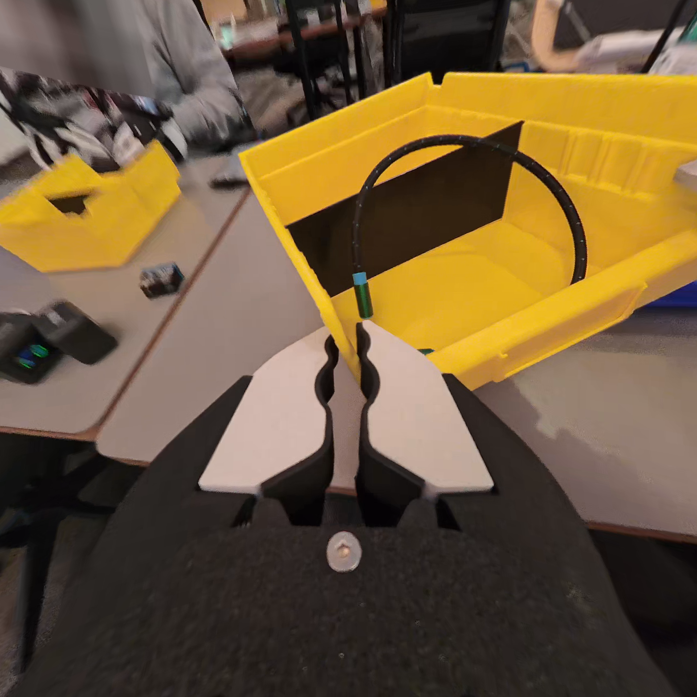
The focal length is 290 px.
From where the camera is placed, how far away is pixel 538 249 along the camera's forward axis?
240mm

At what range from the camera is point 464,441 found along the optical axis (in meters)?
0.073

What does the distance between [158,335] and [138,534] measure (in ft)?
1.415

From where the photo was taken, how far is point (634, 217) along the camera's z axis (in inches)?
7.07

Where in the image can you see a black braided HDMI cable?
(452, 141)

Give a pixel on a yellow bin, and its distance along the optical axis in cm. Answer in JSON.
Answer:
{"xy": [301, 170], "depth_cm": 31.0}

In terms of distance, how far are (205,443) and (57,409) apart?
43.9 cm

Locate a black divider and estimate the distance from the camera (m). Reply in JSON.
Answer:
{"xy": [415, 211], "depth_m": 0.237}

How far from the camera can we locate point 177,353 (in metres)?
0.373

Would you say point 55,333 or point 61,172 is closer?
point 55,333

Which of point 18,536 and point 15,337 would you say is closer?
point 15,337

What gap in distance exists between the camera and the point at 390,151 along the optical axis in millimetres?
328

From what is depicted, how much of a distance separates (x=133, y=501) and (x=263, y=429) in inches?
1.14

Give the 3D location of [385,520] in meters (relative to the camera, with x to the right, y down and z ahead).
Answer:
(0.031, 0.144, 0.246)

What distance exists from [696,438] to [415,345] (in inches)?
9.21

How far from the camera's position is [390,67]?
1666 mm

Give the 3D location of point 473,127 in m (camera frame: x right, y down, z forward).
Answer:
(0.114, -0.200, 0.265)

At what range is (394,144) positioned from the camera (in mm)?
325

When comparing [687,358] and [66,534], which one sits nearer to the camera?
[687,358]

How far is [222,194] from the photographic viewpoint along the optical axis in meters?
0.647
